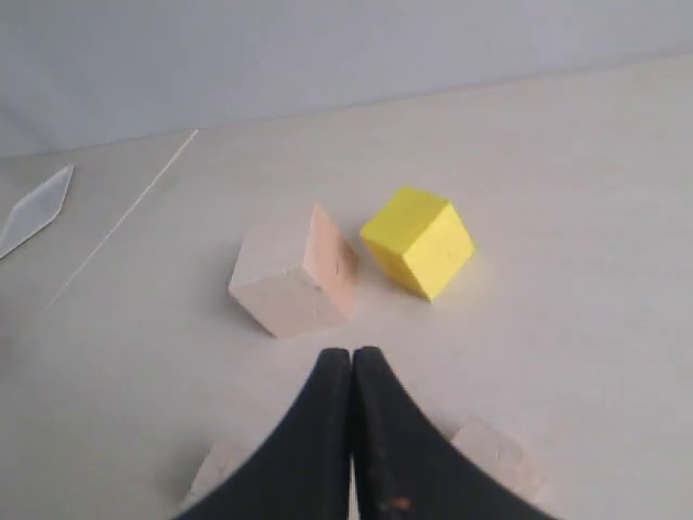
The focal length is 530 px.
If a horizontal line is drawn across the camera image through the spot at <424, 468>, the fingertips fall above it.
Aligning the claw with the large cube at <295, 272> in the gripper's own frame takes 3.9 cm left and 10.5 cm down.
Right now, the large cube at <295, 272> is 32.3 cm from the gripper tips.
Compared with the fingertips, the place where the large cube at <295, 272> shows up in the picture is higher.
